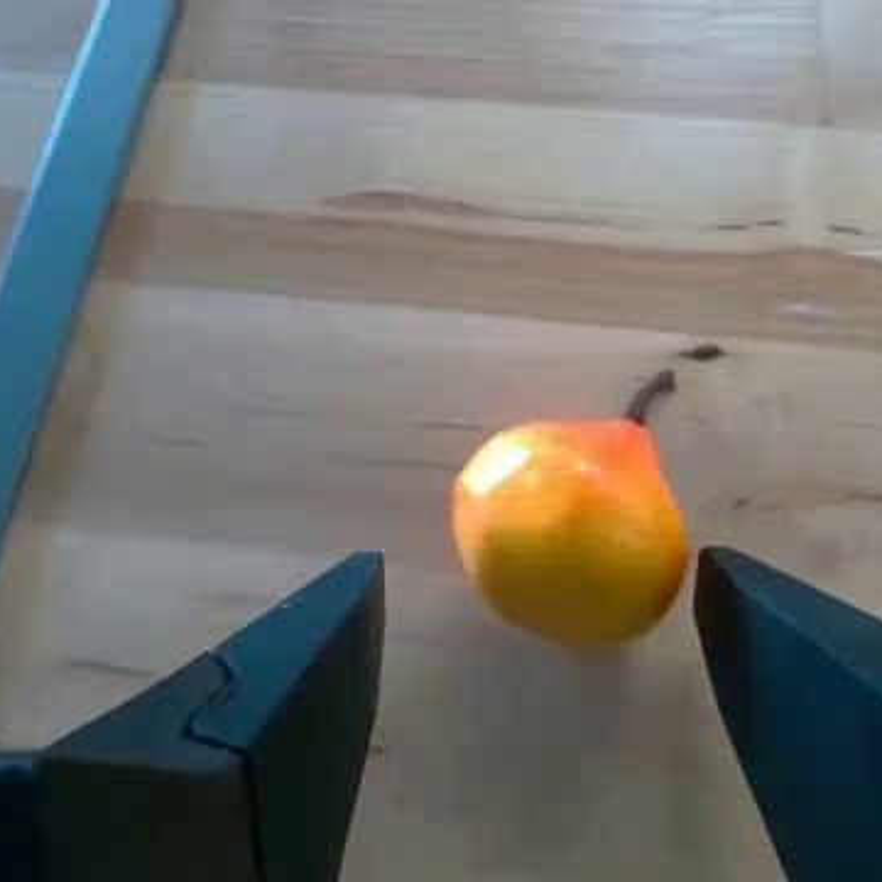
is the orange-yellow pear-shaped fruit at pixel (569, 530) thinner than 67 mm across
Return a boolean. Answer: True
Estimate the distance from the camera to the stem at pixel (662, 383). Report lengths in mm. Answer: ~125 mm
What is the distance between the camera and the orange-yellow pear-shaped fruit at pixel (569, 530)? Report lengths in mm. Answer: ~94 mm
